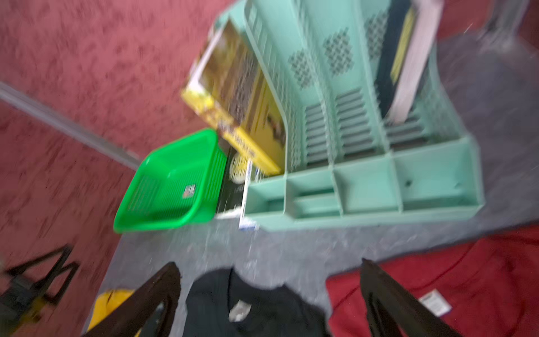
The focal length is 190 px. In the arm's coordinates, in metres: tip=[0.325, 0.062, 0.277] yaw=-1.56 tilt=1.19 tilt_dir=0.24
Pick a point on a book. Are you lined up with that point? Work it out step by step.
Book: at (227, 93)
Spot straight below the gripper: (356, 306)
Gap right in the picture ≈ -0.083 m
Gap up in the picture ≈ 0.242 m
Picture right, in the arm's axes = (cos(yaw), sin(yaw)) = (cos(-1.56), sin(-1.56)) = (0.011, -1.000)
Picture up, in the arm's axes = (-sin(yaw), cos(yaw)) = (1.000, 0.011)
Move = gap right × picture right + gap up × picture up = -0.083 × (0.011, -1.000) + 0.242 × (1.000, 0.011) = (0.241, 0.086) m
Target = tip + move = (0.325, 0.062) + (0.241, 0.086) = (0.566, 0.148) m
Distance to move = √(0.241² + 0.086²) = 0.256 m
Lined up (within 0.02 m)? 0.256 ≥ 0.02, so no
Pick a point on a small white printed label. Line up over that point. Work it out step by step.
Small white printed label: at (431, 300)
Spot straight below the gripper: (356, 306)
Gap right in the picture ≈ 0.087 m
Gap up in the picture ≈ 0.004 m
Picture right, in the arm's axes = (cos(yaw), sin(yaw)) = (cos(-1.56), sin(-1.56)) = (0.011, -1.000)
Picture up, in the arm's axes = (-sin(yaw), cos(yaw)) = (1.000, 0.011)
Move = gap right × picture right + gap up × picture up = 0.087 × (0.011, -1.000) + 0.004 × (1.000, 0.011) = (0.005, -0.087) m
Target = tip + move = (0.325, 0.062) + (0.005, -0.087) = (0.330, -0.025) m
Distance to move = √(0.005² + (-0.087)²) = 0.087 m
Lined up before the move (within 0.02 m)? 0.087 ≥ 0.02, so no
